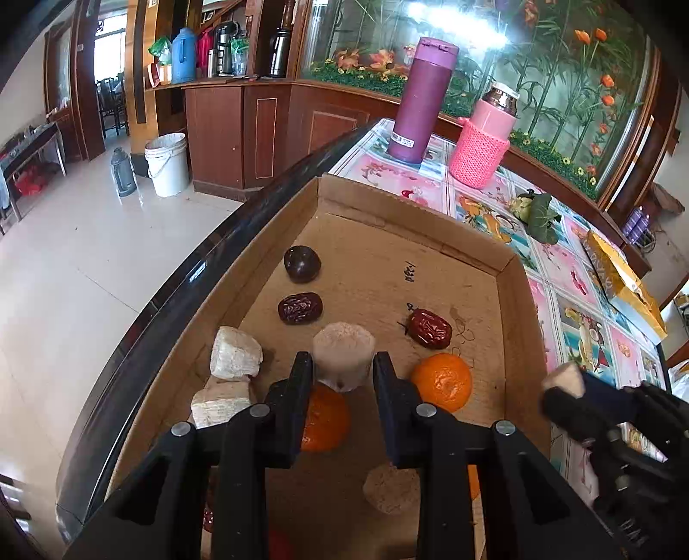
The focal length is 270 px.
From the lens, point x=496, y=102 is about 27.0 centimetres away.
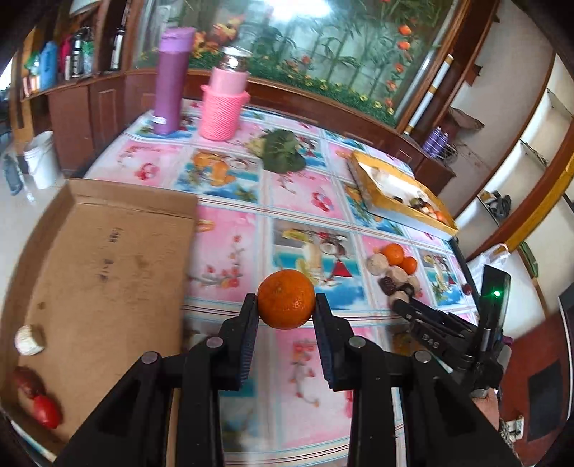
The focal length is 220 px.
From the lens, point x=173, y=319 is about 17.6 centimetres away.
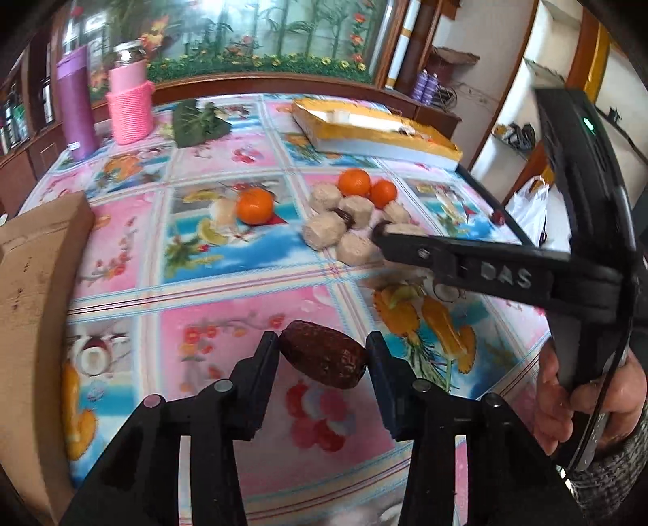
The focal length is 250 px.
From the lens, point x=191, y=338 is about 14.0 centimetres away.
